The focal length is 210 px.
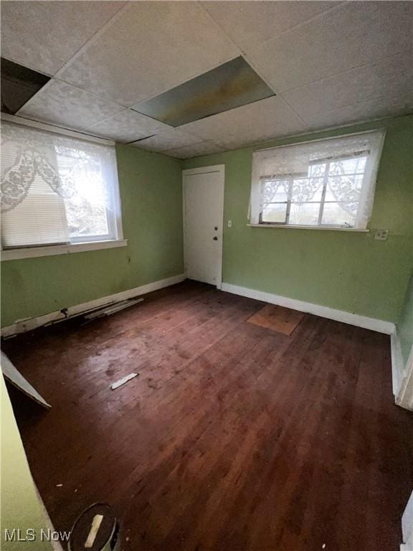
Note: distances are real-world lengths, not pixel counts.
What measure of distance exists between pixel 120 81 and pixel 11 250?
2.01 metres

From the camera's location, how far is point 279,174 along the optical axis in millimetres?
2928

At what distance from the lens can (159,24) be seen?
1.11 metres

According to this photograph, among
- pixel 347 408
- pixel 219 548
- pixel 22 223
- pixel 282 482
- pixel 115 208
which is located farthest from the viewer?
pixel 115 208

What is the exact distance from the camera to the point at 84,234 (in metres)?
2.91

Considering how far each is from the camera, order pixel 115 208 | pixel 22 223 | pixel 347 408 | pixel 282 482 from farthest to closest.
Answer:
pixel 115 208
pixel 22 223
pixel 347 408
pixel 282 482

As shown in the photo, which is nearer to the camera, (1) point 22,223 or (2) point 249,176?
(1) point 22,223

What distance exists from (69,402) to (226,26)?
262cm

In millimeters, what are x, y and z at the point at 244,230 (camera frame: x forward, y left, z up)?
(3480, -632, 738)

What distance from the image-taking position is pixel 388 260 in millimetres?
2410

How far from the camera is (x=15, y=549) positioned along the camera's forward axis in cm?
60

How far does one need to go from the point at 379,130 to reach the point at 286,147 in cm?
97

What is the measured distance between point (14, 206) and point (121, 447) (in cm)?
244

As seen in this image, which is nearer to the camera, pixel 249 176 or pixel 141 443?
pixel 141 443

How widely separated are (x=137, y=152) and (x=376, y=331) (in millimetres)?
4122

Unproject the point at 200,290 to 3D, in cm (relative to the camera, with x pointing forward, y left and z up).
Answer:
(391, 11, -29)

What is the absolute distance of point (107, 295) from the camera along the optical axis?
325 cm

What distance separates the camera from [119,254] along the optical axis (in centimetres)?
331

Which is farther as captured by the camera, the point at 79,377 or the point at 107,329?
the point at 107,329

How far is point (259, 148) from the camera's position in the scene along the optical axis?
3.08 metres

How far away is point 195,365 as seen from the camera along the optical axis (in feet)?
6.58

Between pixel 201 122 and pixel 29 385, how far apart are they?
2.90 metres

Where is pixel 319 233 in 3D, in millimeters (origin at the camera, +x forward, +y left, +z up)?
(2793, -1493, 554)
